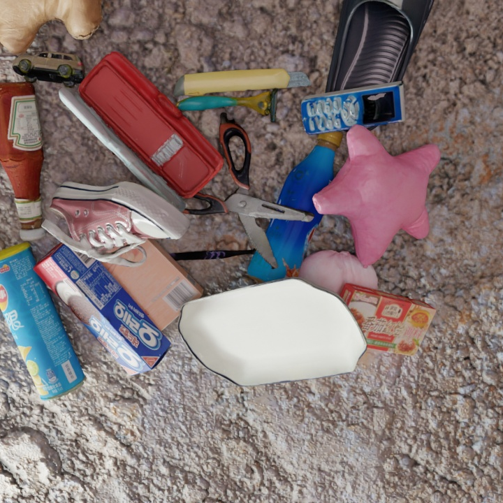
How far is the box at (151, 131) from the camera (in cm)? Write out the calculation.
Edges: (88, 73), (203, 188)
Real size ~ 19.8 cm
Size in pixels = sqrt((203 - 88)**2 + (188 - 73)**2) = 163 px
Focal length ~ 640 px
Distance = focal length * real size / size in pixels = 640 * 19.8 / 163 = 77.7 cm
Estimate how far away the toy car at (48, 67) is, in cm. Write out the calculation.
Edges: (13, 63), (84, 72)
Real size ~ 9.2 cm
Size in pixels = sqrt((84 - 13)**2 + (72 - 63)**2) = 72 px
Distance = focal length * real size / size in pixels = 640 * 9.2 / 72 = 81.8 cm
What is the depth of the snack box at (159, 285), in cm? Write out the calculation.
Edges: (124, 253), (178, 315)
Real size ~ 11.3 cm
Size in pixels = sqrt((178 - 124)**2 + (315 - 253)**2) = 82 px
Distance = focal length * real size / size in pixels = 640 * 11.3 / 82 = 88.2 cm
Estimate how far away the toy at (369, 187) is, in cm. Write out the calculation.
Edges: (364, 127), (364, 266)
Real size ~ 17.8 cm
Size in pixels = 266 - 127 = 139 px
Distance = focal length * real size / size in pixels = 640 * 17.8 / 139 = 82.0 cm
